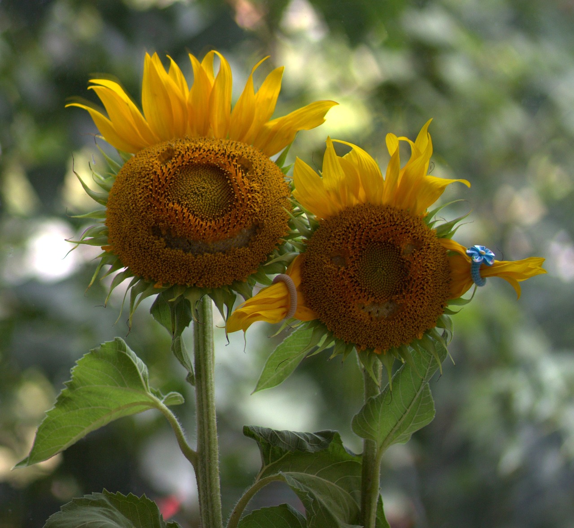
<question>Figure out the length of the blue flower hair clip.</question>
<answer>2.8 cm.</answer>
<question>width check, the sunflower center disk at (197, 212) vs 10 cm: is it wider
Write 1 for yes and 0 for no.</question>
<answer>1</answer>
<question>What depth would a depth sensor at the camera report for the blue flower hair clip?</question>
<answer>64.9 cm.</answer>
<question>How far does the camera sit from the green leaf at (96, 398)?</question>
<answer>73.0 cm.</answer>
